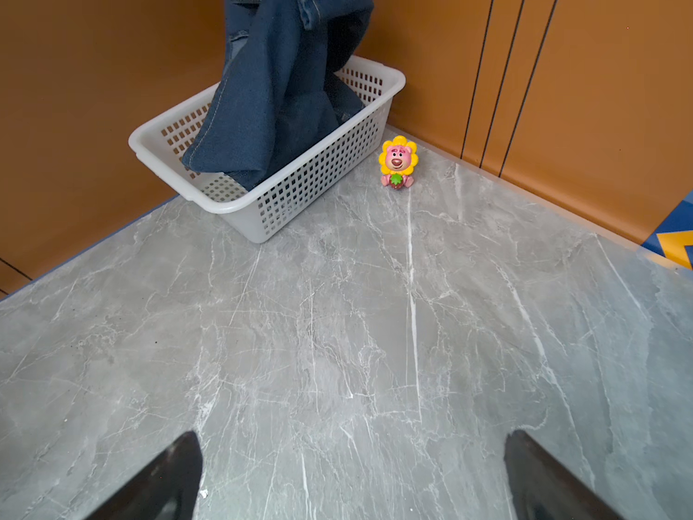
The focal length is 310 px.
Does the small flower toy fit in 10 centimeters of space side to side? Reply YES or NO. YES
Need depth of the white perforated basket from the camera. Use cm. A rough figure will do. 38 centimeters
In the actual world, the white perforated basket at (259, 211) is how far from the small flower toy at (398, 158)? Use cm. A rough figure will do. 21 centimeters
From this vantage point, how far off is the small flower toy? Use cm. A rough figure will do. 45 centimeters
